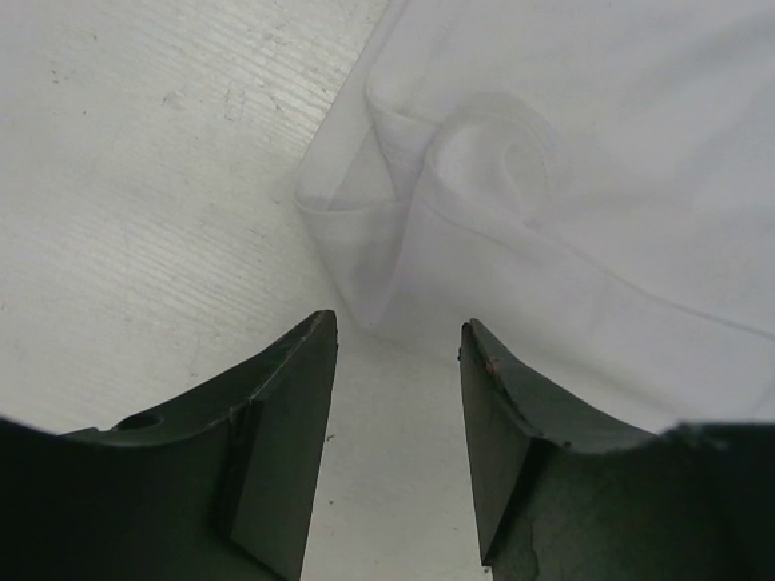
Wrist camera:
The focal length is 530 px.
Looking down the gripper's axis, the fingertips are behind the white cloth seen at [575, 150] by 10 cm.
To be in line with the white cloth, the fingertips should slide 7 cm to the right.
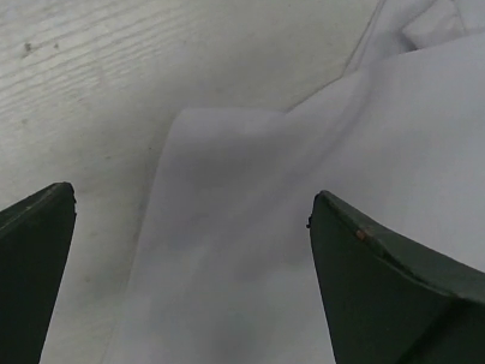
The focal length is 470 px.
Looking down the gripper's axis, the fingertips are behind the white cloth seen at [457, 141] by 6 cm.
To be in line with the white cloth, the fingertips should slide 12 cm to the right.
